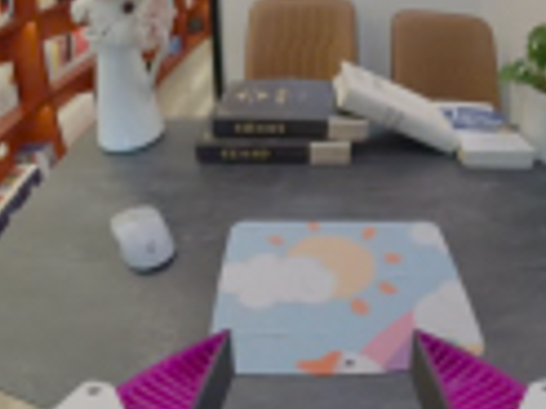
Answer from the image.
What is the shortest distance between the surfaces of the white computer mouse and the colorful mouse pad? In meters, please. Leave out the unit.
0.06
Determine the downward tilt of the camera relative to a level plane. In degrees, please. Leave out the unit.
37
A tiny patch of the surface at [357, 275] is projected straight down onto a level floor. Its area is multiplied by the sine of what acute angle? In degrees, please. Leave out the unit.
89
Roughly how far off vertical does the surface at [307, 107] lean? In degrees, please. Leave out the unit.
87
